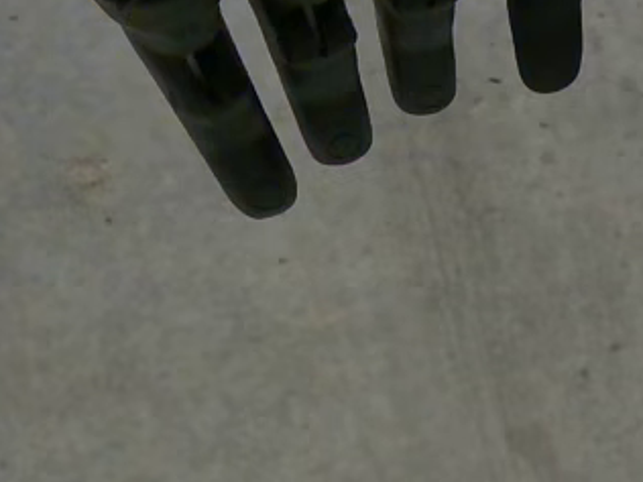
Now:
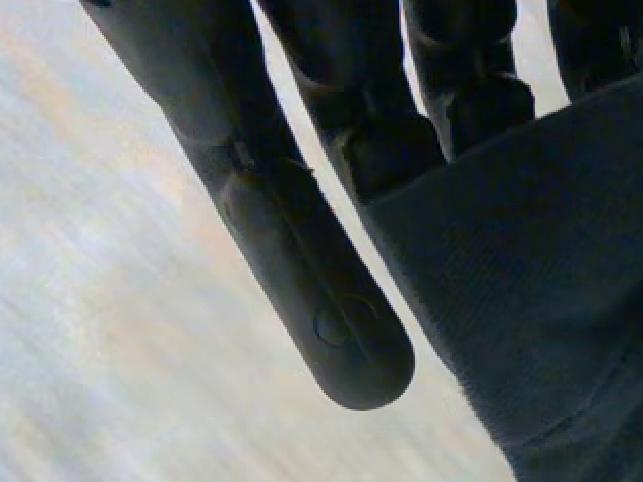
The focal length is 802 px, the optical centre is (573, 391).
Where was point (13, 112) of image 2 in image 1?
out of view
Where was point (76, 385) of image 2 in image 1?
out of view
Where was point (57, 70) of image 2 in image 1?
out of view
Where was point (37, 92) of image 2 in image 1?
out of view
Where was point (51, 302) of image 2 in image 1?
out of view
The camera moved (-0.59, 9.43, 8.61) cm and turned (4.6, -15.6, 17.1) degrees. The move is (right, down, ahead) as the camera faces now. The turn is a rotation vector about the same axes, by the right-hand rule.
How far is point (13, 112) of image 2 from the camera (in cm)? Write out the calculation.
Same point in image 1: out of view, so can't triangulate
Depth by eye ≈ 56.6 cm
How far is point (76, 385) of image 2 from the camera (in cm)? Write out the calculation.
Same point in image 1: out of view, so can't triangulate
Depth by eye ≈ 56.7 cm
